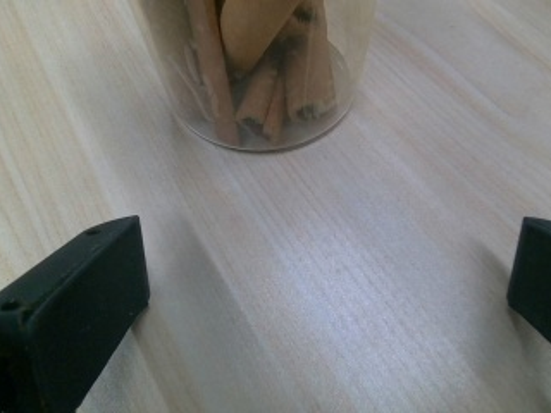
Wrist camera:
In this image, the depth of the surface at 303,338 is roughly nine centimetres.
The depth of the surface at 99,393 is nine centimetres.
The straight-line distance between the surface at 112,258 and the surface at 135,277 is one centimetre.
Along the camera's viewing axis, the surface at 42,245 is eleven centimetres out.
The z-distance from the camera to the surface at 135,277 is eight centimetres.
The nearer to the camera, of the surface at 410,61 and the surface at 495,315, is the surface at 495,315.
